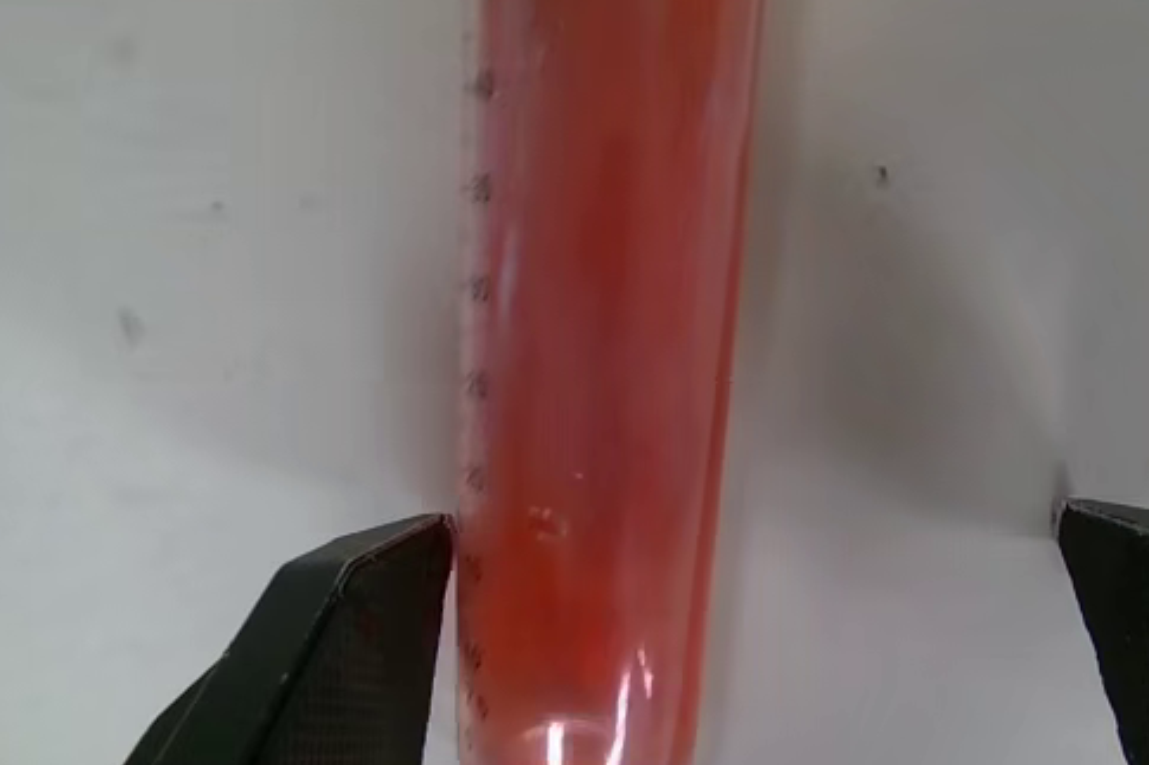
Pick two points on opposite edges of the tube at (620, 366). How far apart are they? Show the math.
Real size ≈ 2.6 cm
Opposite edges: (464, 353), (731, 376)
Size in pixels = √((731 - 464)² + (376 - 353)²) = 268 px
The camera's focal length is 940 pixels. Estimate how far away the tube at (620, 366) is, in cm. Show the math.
Depth = focal length · real size / size in pixels = 940 · 2.6 / 268 = 9.1 cm
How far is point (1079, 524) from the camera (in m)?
0.099
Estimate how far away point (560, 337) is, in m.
0.086
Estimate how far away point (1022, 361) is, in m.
0.101
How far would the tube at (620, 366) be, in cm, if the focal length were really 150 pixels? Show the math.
Depth = focal length · real size / size in pixels = 150 · 2.6 / 268 = 1.5 cm
